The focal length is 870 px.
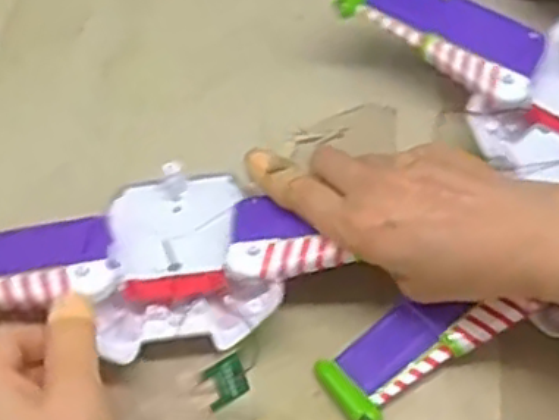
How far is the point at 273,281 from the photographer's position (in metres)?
0.420

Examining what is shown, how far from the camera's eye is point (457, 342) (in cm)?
40.9

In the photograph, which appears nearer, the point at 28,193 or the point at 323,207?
the point at 323,207

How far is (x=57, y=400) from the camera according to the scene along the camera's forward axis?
36.6 centimetres

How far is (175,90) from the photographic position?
0.541m

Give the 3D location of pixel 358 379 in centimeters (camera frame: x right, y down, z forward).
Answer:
(3.8, 8.1, 41.4)

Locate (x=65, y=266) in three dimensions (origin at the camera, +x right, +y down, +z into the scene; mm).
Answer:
(-101, 27, 435)

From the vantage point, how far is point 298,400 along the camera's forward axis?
418 millimetres

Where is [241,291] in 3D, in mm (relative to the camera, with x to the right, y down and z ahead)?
(-18, 40, 430)

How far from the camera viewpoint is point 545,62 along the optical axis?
487mm

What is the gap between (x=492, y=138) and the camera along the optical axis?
18.88 inches

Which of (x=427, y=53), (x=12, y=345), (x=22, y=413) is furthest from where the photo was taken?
(x=427, y=53)

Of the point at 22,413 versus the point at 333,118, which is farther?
the point at 333,118

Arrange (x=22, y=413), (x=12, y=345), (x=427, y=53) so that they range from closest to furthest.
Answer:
1. (x=22, y=413)
2. (x=12, y=345)
3. (x=427, y=53)

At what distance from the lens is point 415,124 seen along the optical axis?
0.510 meters

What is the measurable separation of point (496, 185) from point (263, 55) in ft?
0.686

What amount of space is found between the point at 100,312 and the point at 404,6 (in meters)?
0.240

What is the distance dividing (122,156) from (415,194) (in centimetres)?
19.1

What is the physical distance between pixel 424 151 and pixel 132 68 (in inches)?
8.59

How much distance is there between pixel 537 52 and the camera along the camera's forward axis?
489 mm

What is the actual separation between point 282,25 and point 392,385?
0.256 metres

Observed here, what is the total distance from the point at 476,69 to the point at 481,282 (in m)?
0.149

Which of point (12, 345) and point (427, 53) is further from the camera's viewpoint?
point (427, 53)
